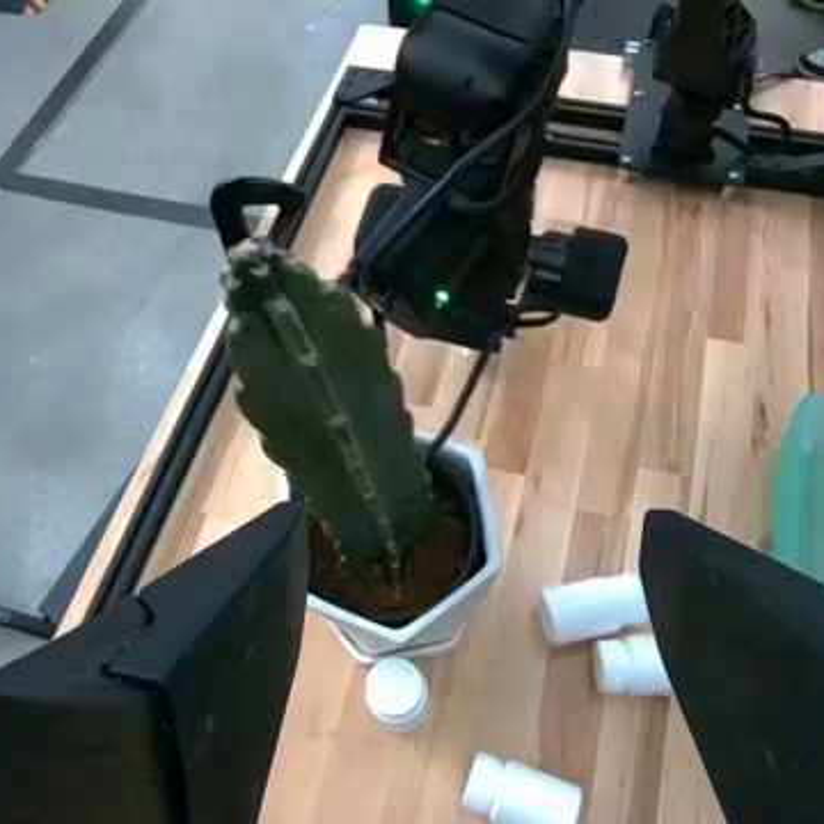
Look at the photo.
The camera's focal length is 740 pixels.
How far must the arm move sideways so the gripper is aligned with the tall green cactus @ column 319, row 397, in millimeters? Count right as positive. -51
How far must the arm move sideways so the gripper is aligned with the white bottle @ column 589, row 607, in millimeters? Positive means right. 108
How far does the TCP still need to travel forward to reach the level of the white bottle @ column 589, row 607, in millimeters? 348
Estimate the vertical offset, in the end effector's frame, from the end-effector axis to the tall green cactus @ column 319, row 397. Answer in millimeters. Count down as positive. 39
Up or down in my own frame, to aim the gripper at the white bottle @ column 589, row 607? down
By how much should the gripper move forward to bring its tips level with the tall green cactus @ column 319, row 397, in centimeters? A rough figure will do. 19
